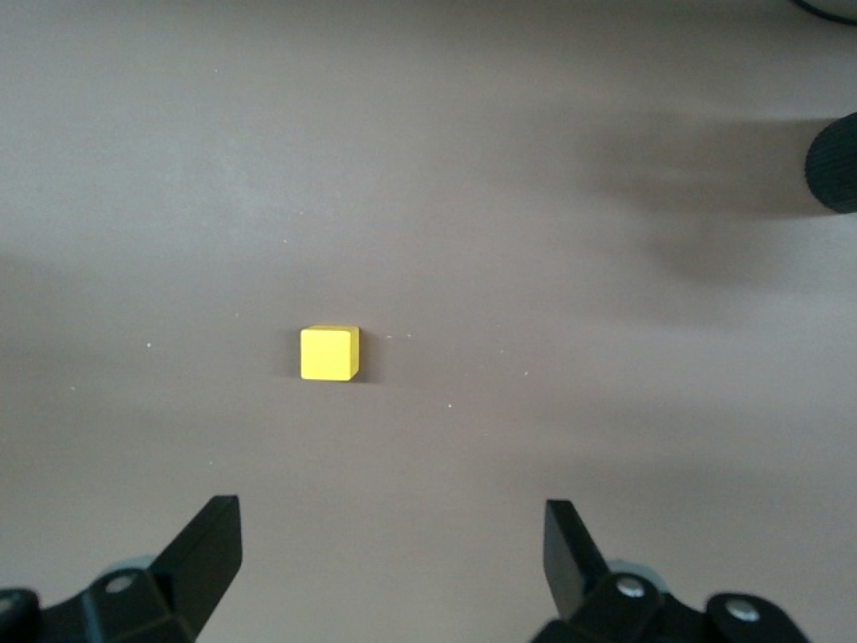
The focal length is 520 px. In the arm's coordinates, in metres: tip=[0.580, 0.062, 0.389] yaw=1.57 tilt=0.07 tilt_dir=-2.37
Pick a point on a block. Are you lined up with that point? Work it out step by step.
Block: at (328, 351)
Where the gripper would land: (437, 356)
Error right in the image: about -0.103 m
Error up in the image: about 0.013 m
Image right, in the arm's axes = (cos(yaw), sin(yaw)) = (cos(1.57), sin(1.57)) = (0.001, 1.000)
Image up, in the arm's axes = (-sin(yaw), cos(yaw)) = (-1.000, 0.001)
Move = error right * image right + error up * image up = -0.103 * (0.001, 1.000) + 0.013 * (-1.000, 0.001) = (-0.013, -0.103) m
Goal = tip + move = (0.580, 0.062) + (-0.013, -0.103) = (0.567, -0.041) m
Distance to move = sqrt((-0.013)^2 + (-0.103)^2) = 0.104 m
Lined up (within 0.02 m)? 0.104 >= 0.02, so no
